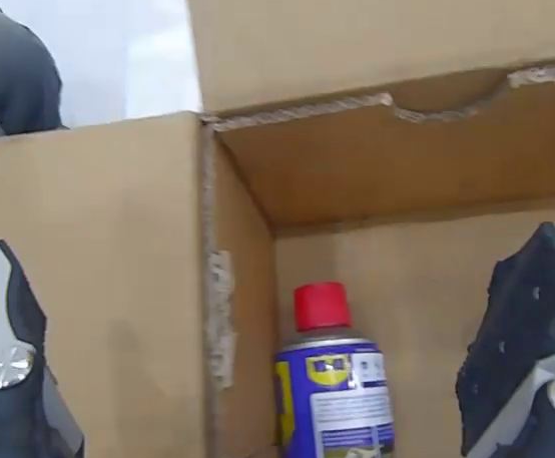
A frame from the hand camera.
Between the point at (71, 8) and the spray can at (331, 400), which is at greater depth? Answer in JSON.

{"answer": "point at (71, 8)"}

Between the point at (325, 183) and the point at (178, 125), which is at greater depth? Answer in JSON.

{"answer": "point at (325, 183)"}

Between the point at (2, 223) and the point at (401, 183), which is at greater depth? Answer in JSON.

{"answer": "point at (401, 183)"}

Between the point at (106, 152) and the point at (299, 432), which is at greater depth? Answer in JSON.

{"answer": "point at (299, 432)"}

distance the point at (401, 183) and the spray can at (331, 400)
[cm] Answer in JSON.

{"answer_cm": 13.5}

